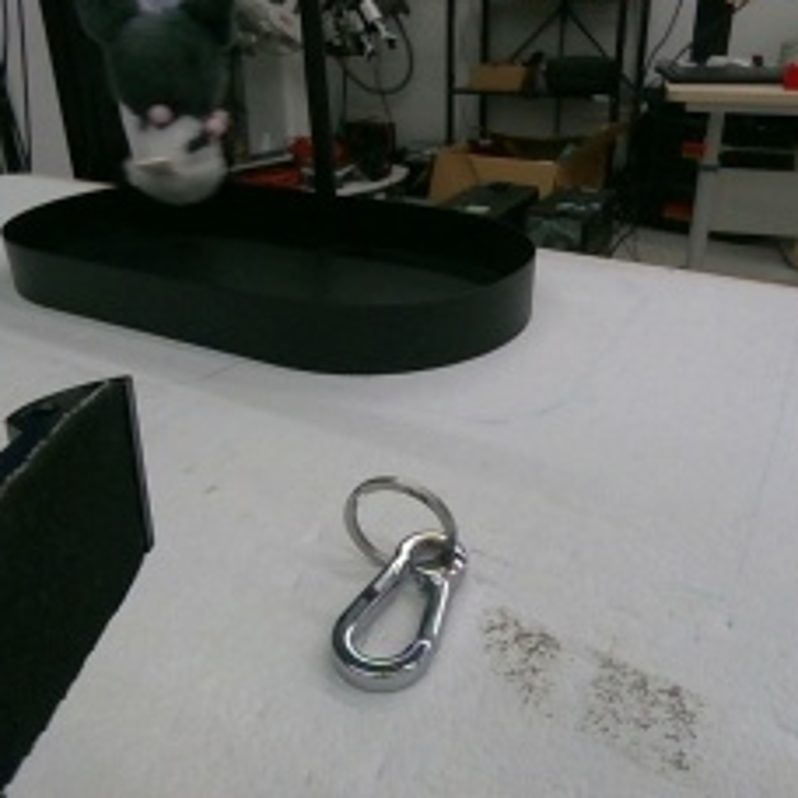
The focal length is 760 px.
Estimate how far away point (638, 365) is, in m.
0.310
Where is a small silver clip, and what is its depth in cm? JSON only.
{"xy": [428, 561], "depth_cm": 19.3}
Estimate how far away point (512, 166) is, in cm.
254.1
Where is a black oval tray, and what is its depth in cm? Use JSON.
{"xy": [309, 264], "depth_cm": 43.3}
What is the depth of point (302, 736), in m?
0.154
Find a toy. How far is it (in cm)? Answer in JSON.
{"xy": [166, 50], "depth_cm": 41.0}
